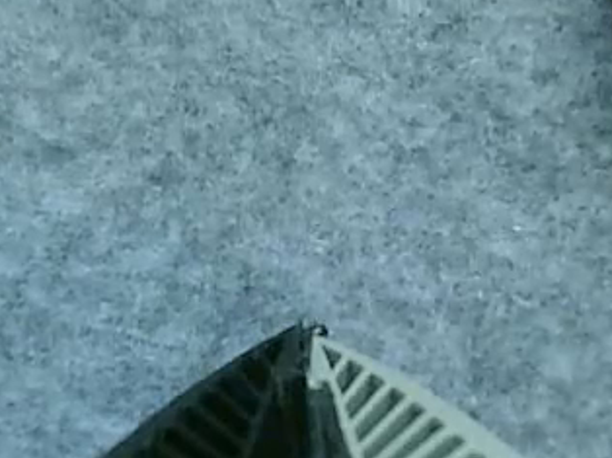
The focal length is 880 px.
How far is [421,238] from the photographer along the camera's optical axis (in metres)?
0.13

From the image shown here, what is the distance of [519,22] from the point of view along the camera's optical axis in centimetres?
13.2

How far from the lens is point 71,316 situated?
0.443 ft

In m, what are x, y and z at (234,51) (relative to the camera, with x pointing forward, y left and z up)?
(0.135, 0.011, 0.027)

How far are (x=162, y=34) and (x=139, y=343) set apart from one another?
0.05 meters

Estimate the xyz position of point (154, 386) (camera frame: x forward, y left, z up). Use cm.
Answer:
(13.4, 2.3, -2.4)

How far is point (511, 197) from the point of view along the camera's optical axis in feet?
0.43

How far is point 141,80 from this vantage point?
13.5cm

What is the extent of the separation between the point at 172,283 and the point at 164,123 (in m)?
0.02

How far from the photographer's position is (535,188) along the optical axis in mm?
131

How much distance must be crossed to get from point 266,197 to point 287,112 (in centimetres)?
1.3

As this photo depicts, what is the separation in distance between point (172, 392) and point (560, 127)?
0.07 m

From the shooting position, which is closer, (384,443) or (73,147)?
(384,443)

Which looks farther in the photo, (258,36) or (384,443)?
(258,36)

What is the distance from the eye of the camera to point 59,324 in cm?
13.5

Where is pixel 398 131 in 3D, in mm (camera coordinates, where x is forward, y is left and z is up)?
(133, -14, 15)

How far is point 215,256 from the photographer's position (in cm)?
13.4

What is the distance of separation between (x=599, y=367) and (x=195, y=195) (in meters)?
0.07

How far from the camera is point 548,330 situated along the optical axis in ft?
0.43

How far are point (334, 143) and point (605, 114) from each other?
1.63 inches
